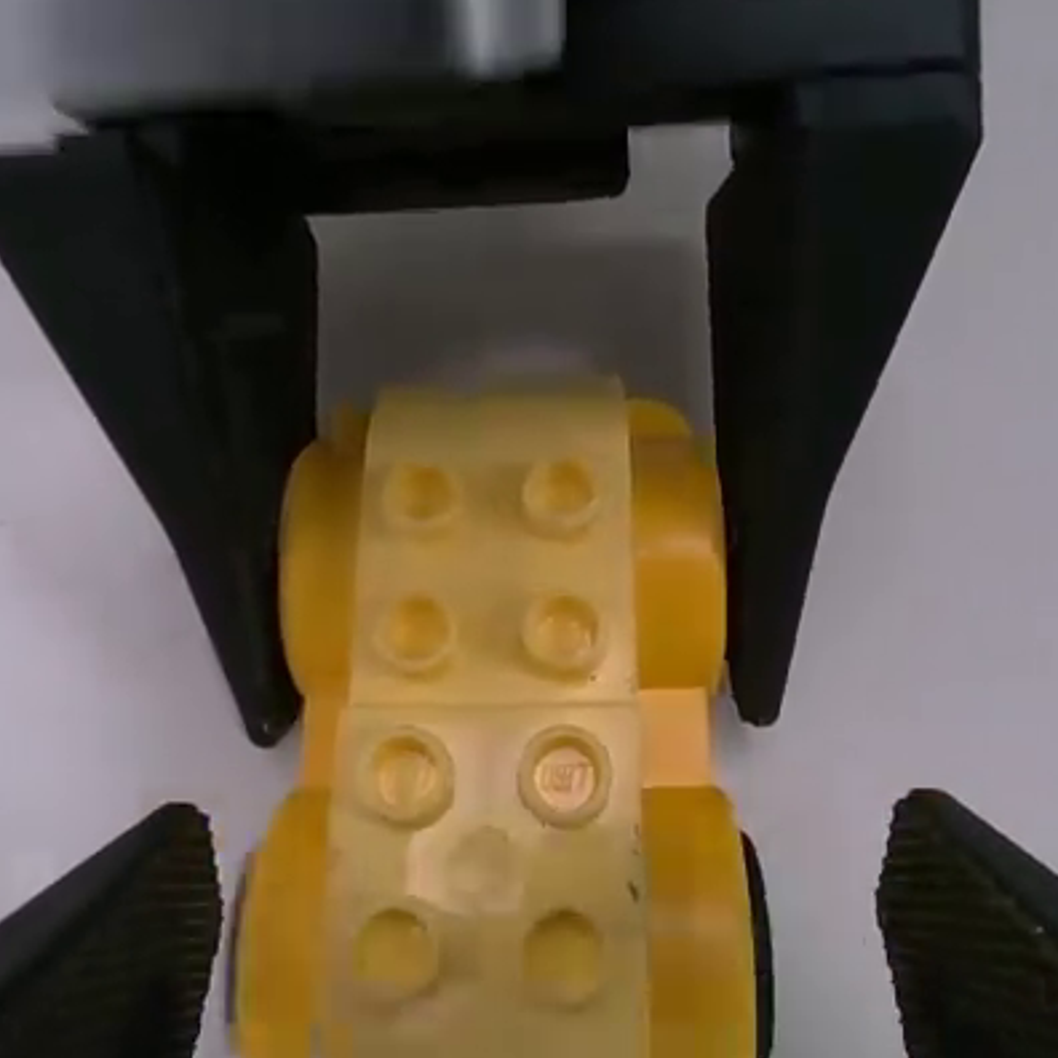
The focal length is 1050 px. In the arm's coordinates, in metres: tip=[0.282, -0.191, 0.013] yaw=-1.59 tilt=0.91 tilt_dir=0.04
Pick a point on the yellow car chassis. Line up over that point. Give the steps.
Yellow car chassis: pixel (677, 749)
Where the gripper would land: (556, 862)
Offset right in the picture ≈ 0.013 m
Offset up in the picture ≈ 0.014 m
Picture right, in the arm's axes = (cos(yaw), sin(yaw)) = (cos(-1.59), sin(-1.59)) = (-0.019, -1.000)
Picture up, in the arm's axes = (-sin(yaw), cos(yaw)) = (1.000, -0.019)
Move = offset right * picture right + offset up * picture up = 0.013 * (-0.019, -1.000) + 0.014 * (1.000, -0.019) = (0.014, -0.013) m
Target = tip + move = (0.282, -0.191) + (0.014, -0.013) = (0.296, -0.204) m
Distance to move = sqrt(0.014^2 + (-0.013)^2) = 0.019 m
Lined up to begin with (within 0.02 m)? 0.019 < 0.02, so yes
